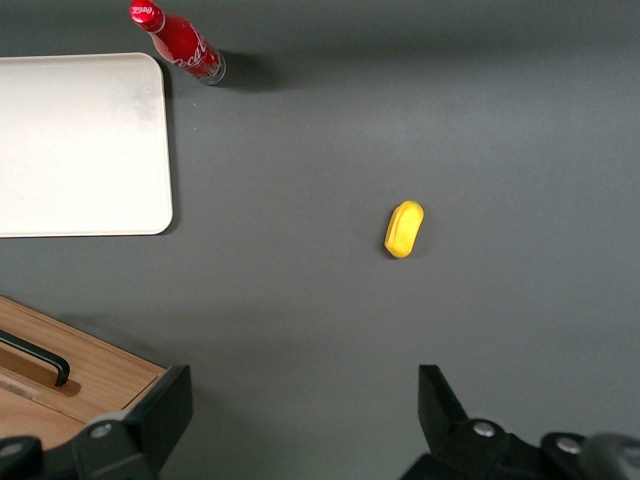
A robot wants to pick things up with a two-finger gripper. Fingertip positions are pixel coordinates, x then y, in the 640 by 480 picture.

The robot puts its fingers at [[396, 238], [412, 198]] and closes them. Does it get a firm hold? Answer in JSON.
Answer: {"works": false, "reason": "finger_hits_object"}

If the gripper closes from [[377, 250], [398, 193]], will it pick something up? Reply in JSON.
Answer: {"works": false, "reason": "slips"}

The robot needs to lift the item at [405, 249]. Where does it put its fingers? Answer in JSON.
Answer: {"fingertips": [[382, 221], [419, 233]]}

